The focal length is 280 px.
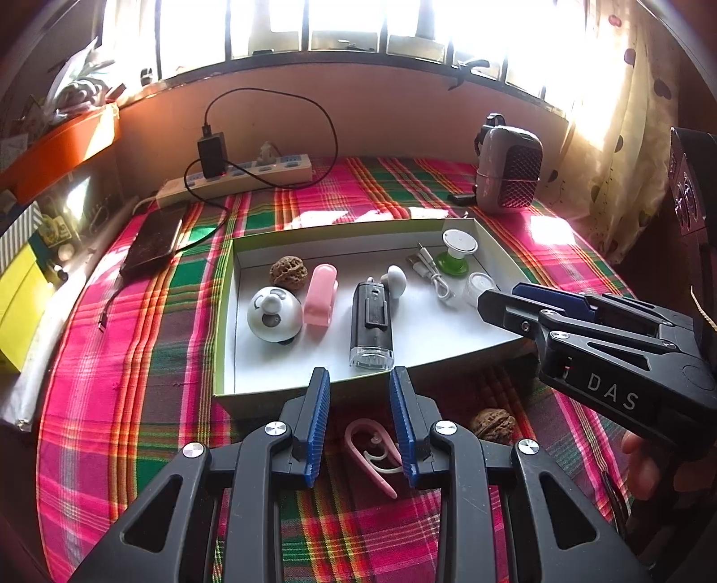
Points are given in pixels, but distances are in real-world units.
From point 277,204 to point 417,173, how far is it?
0.861ft

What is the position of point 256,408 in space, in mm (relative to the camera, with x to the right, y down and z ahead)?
(-58, 59, 142)

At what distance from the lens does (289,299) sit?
19.6cm

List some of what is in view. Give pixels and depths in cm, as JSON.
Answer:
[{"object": "pink ear hook", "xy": [372, 449], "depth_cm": 14.0}]

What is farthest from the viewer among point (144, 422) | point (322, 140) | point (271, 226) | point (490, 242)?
point (322, 140)

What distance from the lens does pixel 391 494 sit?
4.62 inches

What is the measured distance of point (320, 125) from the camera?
432 millimetres

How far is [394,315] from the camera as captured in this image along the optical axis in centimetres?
21.6

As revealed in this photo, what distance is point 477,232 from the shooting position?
0.862ft

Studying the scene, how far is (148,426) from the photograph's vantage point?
5.39 inches

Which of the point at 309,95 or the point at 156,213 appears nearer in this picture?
the point at 156,213

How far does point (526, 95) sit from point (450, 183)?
357 millimetres

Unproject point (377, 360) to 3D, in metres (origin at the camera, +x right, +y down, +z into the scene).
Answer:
(0.012, 0.035, 0.170)

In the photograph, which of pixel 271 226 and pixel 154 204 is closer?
pixel 271 226

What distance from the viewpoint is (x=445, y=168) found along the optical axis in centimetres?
48.6

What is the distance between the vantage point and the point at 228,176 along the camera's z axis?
355 millimetres

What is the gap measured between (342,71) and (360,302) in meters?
0.44

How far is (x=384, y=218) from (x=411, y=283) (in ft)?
0.38
